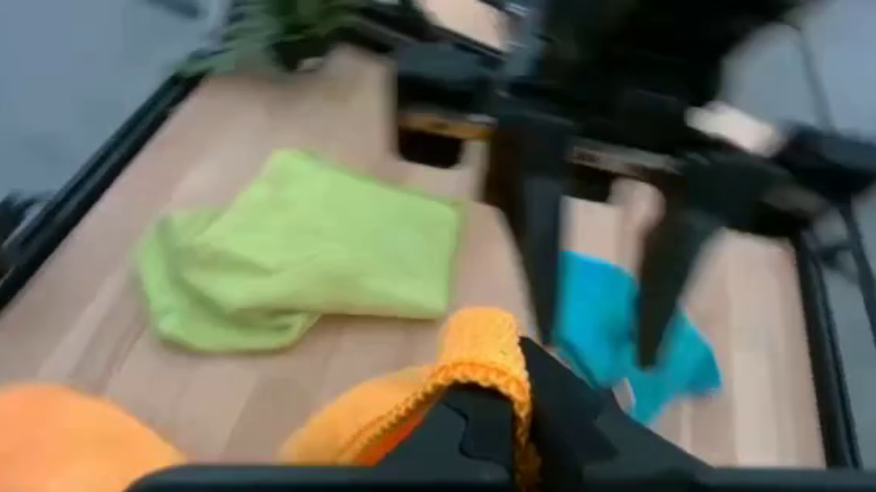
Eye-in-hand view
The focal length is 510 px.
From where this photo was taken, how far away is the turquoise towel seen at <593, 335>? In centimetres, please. Approx. 46.5 cm.
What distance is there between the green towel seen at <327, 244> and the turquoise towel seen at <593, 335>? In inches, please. Approx. 9.9 in.
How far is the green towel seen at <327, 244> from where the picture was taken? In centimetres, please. Approx. 44.2 cm.
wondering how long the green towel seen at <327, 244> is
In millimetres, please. Approx. 289 mm.
